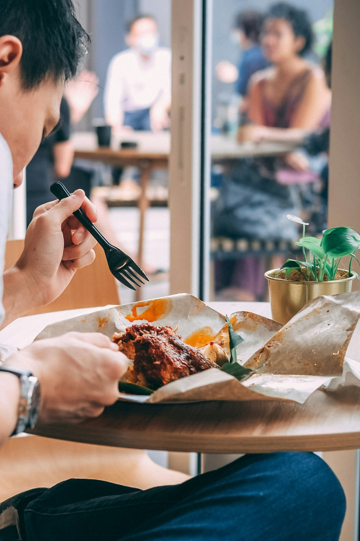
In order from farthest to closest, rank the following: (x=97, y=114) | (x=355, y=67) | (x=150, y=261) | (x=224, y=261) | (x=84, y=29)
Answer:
(x=97, y=114) > (x=150, y=261) > (x=224, y=261) > (x=355, y=67) > (x=84, y=29)

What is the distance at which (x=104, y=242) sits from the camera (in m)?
1.23

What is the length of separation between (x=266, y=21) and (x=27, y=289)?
12.0 ft

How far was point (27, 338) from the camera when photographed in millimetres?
1230

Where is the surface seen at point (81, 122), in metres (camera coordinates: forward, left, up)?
(9.72, 1.18, 1.77)

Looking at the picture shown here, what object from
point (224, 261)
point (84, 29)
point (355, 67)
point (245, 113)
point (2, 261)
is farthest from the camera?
point (245, 113)

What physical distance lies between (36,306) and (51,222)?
14cm

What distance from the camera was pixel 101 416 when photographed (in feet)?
3.04

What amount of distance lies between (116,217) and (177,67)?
193 inches

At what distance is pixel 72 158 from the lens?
14.3 ft

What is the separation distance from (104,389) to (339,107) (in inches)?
35.4

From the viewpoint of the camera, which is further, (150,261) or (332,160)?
(150,261)

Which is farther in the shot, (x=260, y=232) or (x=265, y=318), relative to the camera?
(x=260, y=232)

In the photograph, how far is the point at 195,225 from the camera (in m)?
2.04

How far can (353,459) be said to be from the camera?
1576 mm

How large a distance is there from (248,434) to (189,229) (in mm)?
1208

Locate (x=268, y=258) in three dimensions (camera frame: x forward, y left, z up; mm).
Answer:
(3435, -366, 48)

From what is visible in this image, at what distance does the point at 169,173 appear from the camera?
79.6 inches

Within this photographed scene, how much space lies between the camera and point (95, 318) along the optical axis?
3.70 ft

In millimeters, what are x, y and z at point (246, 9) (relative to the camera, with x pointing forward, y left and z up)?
(4292, -341, 1345)

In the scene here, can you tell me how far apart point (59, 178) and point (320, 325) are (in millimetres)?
3454

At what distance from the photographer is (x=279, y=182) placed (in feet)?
12.0
